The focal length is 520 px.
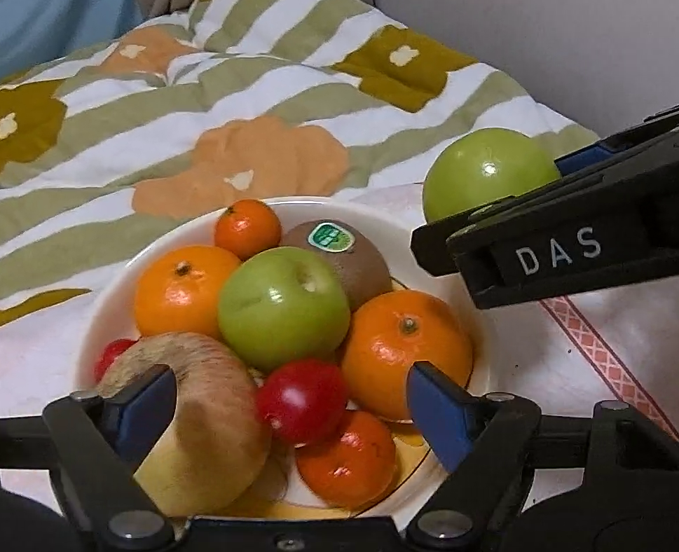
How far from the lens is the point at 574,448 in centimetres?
9.4

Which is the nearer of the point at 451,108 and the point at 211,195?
the point at 211,195

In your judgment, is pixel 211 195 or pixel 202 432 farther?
pixel 211 195

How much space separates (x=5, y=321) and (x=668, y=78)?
1.024m

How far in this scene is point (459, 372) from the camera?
0.213 metres

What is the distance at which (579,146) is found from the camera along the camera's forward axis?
61.4cm

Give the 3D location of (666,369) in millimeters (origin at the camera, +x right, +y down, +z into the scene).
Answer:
(176, 51, 238)

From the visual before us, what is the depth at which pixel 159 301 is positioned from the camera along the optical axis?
23.0cm

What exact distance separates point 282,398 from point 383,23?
0.898 m

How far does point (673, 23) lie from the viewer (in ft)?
2.063

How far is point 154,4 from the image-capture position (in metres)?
1.100

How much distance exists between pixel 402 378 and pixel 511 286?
0.098 m

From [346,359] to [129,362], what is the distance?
88 millimetres

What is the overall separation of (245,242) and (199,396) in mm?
108

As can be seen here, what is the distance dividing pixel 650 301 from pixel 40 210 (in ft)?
2.337

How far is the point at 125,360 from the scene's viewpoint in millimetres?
190

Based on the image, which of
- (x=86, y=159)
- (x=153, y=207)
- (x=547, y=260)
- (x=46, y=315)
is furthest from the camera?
(x=86, y=159)

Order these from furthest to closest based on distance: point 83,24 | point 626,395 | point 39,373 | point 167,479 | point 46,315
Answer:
1. point 83,24
2. point 46,315
3. point 39,373
4. point 626,395
5. point 167,479

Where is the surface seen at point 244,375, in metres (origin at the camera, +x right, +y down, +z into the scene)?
(-0.035, 0.037, 0.190)

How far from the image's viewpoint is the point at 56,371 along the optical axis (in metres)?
0.262

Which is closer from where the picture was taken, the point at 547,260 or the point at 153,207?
the point at 547,260

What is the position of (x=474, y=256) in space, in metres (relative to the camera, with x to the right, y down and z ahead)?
(0.032, -0.005, 0.122)

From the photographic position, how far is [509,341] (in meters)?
0.264
